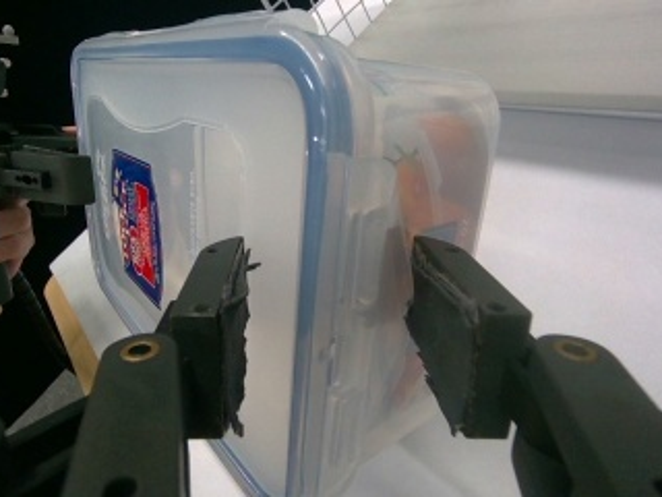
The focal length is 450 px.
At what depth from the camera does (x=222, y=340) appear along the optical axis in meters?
0.073

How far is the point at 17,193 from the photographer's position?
20.3 cm

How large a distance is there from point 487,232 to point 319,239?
16.9cm

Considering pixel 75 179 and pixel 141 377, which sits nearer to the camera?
pixel 141 377

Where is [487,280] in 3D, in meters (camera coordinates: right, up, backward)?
(0.028, -0.006, -0.085)

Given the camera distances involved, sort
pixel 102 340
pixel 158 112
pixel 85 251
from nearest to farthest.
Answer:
pixel 158 112, pixel 102 340, pixel 85 251

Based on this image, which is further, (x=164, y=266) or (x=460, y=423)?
(x=164, y=266)

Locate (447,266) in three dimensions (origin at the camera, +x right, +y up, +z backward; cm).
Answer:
(2.2, -0.3, -9.0)

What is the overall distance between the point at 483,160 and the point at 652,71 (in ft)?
0.559

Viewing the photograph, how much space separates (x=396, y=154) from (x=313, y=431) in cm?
6.4

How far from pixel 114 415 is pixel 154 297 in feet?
0.533

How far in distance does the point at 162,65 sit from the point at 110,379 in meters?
0.134

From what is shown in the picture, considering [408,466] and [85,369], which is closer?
[408,466]

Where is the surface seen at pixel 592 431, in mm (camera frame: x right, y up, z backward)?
(31, -22, -56)

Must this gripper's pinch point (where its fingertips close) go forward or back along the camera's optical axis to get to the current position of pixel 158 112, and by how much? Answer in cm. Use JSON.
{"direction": "forward", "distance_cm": 5.6}

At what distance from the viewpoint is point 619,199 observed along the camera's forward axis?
0.214m

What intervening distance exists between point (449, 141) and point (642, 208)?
13.9 cm

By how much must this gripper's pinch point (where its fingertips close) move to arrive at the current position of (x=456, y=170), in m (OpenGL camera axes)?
(0.034, 0.027, -0.011)

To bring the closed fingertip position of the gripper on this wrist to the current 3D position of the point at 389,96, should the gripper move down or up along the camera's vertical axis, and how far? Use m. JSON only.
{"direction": "up", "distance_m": 0.038}

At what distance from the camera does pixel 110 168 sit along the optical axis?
0.220 metres

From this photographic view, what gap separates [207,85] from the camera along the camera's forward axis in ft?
0.412

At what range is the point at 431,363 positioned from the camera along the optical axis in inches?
3.66

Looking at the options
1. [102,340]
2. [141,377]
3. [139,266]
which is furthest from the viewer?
[102,340]

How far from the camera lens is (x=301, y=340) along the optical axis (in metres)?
0.095

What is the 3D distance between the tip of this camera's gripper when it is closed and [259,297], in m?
0.019

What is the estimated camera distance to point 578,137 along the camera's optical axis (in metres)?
0.247

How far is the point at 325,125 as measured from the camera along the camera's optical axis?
0.084m
